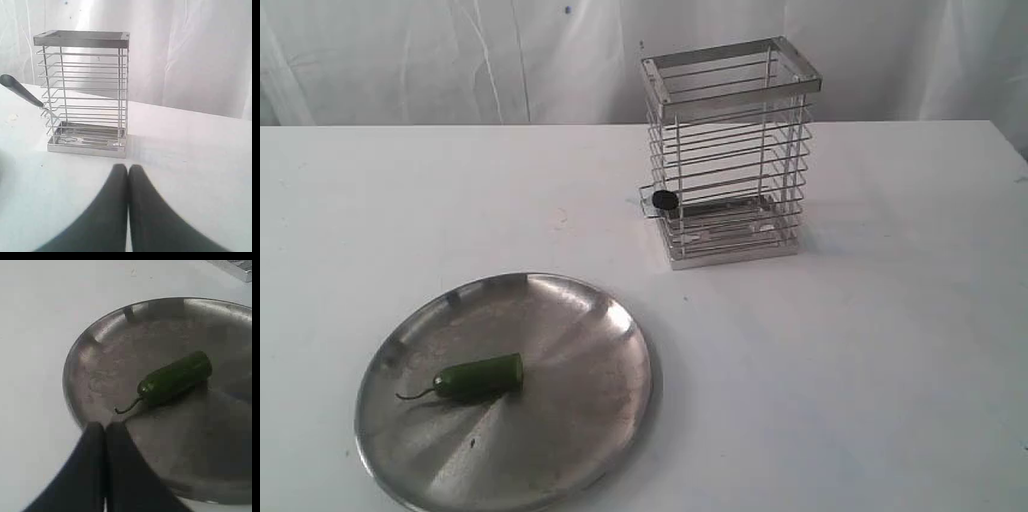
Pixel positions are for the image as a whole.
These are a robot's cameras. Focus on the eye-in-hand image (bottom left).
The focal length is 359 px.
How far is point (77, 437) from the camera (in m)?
0.288
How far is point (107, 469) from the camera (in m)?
0.090
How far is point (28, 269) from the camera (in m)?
0.559
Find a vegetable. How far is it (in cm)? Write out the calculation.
Location: (174, 380)
Edges: (114, 410), (210, 362)
Span in the image = √((210 - 114)² + (410 - 362)²) = 107 px
Physical span ≈ 9.9 cm
Depth = focal length × physical span / span in the image = 359 × 9.9 / 107 = 33.2 cm
